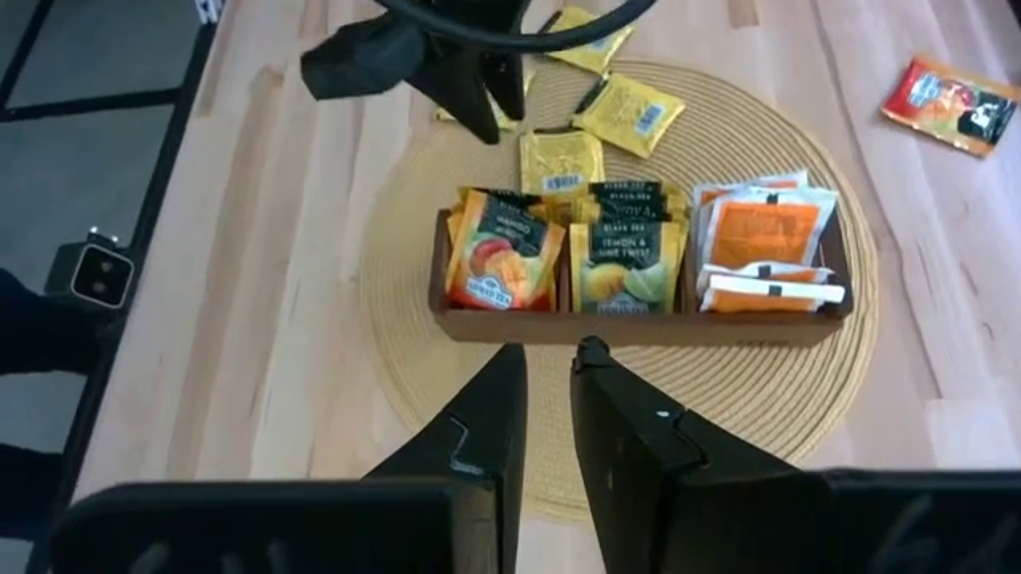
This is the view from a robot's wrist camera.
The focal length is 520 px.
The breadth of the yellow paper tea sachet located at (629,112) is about 7 cm.
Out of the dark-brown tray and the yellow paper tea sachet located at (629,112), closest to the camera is the dark-brown tray.
